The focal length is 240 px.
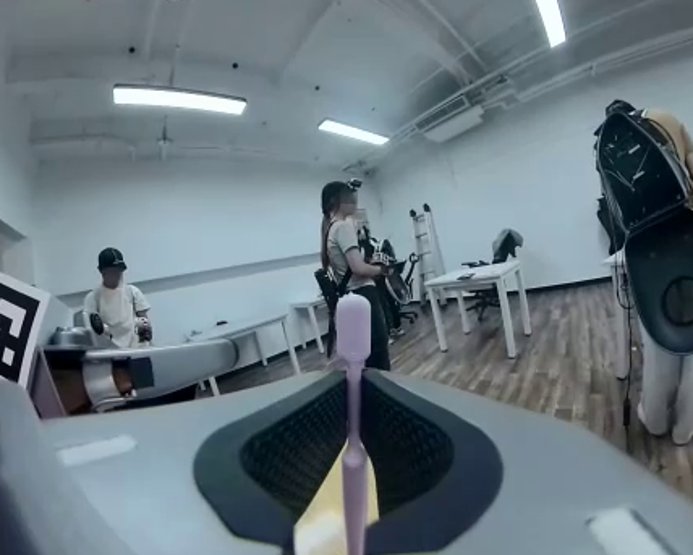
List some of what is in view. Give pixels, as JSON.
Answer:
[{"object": "pale pink toothbrush", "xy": [352, 415]}]

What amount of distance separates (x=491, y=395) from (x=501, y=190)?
2.963 metres

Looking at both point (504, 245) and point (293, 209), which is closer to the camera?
point (504, 245)

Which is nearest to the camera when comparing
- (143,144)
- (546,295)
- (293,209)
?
(143,144)

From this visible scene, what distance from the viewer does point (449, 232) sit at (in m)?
3.863

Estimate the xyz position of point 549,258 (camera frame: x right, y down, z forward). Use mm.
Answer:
(2792, -224, 2759)

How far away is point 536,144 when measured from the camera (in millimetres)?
2515

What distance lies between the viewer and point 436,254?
404.3 cm

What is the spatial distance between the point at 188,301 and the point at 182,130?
214.3cm

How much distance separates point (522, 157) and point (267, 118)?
11.649 feet

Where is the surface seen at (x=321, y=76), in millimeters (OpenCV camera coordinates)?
(-320, -2314, 2318)

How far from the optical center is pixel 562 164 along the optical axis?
2.336 metres

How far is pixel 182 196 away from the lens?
9.127ft

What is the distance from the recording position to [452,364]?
1.991 meters

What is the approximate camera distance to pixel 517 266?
1937 mm

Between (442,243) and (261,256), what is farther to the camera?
(442,243)

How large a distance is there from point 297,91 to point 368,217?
266.2cm

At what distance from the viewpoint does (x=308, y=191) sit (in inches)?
154.74
